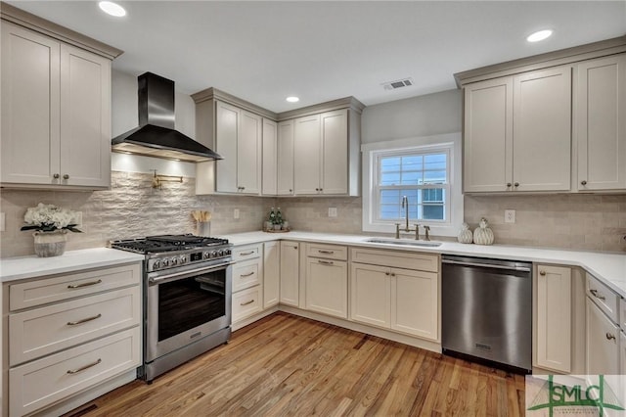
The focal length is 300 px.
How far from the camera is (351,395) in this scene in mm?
2039

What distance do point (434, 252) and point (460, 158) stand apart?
1111mm

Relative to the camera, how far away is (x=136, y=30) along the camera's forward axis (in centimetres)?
206

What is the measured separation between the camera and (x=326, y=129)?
3584mm

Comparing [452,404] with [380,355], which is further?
[380,355]

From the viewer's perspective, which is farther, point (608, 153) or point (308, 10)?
point (608, 153)

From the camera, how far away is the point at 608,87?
2178 millimetres

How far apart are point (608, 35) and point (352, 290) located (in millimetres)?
2798

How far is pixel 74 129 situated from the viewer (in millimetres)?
2150

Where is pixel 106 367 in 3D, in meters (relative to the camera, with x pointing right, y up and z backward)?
(-1.39, -1.07, -2.00)

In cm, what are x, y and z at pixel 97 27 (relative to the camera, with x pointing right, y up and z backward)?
(-147, 123, -203)

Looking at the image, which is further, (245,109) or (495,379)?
(245,109)

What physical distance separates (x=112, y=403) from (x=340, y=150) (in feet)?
9.77

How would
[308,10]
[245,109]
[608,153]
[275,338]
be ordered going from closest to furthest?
1. [308,10]
2. [608,153]
3. [275,338]
4. [245,109]

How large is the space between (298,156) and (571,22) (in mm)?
2691

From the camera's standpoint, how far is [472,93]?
267cm

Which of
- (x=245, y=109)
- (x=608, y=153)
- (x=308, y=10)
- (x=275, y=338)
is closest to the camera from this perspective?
(x=308, y=10)

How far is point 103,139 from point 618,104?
3.83m

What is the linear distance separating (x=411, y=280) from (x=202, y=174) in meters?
2.40

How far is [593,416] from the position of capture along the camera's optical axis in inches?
70.4

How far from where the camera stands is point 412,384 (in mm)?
2168

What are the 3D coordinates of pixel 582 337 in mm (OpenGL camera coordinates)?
(1820, -869, -2014)

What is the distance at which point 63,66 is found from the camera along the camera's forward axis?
208cm
